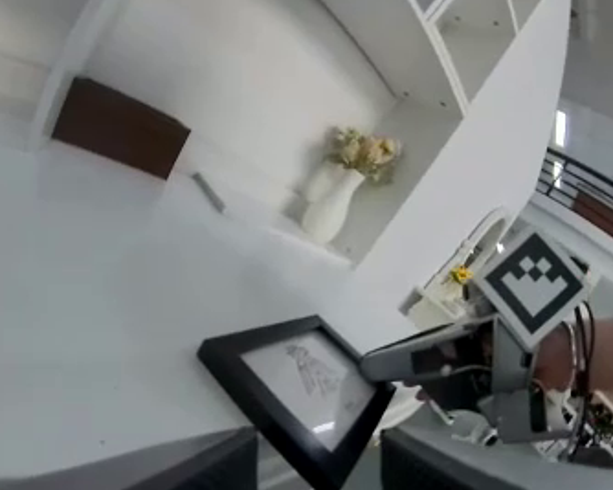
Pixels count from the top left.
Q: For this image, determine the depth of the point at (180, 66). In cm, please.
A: ~49.8 centimeters
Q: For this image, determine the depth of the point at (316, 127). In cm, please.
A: ~73.4 centimeters
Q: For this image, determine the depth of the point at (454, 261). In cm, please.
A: ~168.6 centimeters
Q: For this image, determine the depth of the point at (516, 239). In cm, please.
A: ~16.5 centimeters
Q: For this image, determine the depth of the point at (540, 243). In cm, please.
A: ~15.6 centimeters
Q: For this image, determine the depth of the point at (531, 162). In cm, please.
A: ~167.5 centimeters
